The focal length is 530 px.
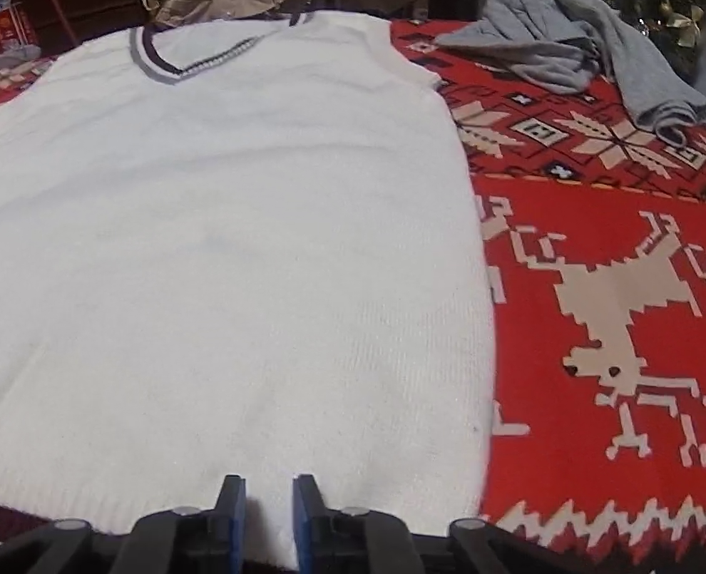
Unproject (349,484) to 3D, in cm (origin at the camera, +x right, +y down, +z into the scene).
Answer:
(0.0, 6.6, 17.0)

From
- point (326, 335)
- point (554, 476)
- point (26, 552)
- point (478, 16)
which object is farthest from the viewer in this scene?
point (478, 16)

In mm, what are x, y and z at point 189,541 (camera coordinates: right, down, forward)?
(-29, 46, 86)

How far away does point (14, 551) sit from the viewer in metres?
0.062

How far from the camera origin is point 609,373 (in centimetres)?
20.9

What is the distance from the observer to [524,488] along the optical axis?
0.573 ft

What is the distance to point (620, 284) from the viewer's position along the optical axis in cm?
24.7

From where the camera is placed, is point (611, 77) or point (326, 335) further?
point (611, 77)

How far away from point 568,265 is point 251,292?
158 millimetres

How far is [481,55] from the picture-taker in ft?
1.474

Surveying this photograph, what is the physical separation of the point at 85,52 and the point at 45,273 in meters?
0.380

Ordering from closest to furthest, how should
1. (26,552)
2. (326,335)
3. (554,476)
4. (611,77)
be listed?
(26,552)
(554,476)
(326,335)
(611,77)

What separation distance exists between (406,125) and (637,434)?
0.233 metres

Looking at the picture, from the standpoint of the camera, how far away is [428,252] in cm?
25.1

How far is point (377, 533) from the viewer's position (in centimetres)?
8.6

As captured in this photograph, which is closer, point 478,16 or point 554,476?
point 554,476

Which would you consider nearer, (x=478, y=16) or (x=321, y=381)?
(x=321, y=381)

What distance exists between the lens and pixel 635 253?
264 mm

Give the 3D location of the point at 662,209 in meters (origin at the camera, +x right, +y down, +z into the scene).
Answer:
(0.198, -0.054, 0.294)

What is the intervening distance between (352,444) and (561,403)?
8.8 cm

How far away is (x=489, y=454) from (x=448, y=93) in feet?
0.988

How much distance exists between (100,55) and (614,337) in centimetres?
53.4

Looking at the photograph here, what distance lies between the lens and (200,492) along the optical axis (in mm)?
166
